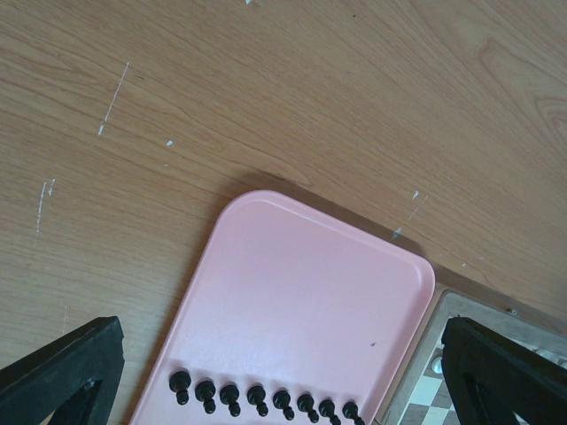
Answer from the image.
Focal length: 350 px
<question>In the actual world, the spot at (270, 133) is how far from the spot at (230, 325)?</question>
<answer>Approximately 0.147 meters.</answer>
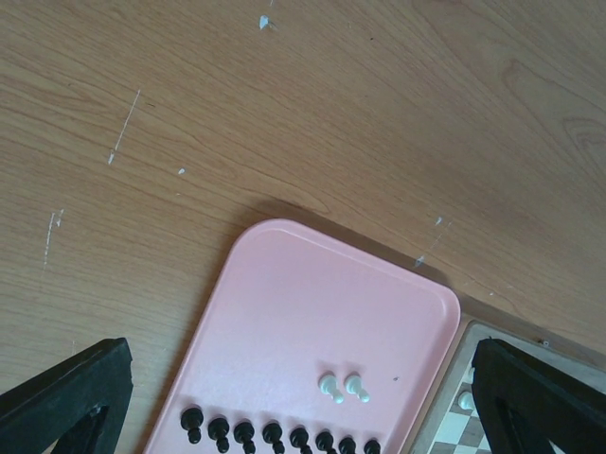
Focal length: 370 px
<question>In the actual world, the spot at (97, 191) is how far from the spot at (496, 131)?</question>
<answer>Approximately 0.314 meters.</answer>
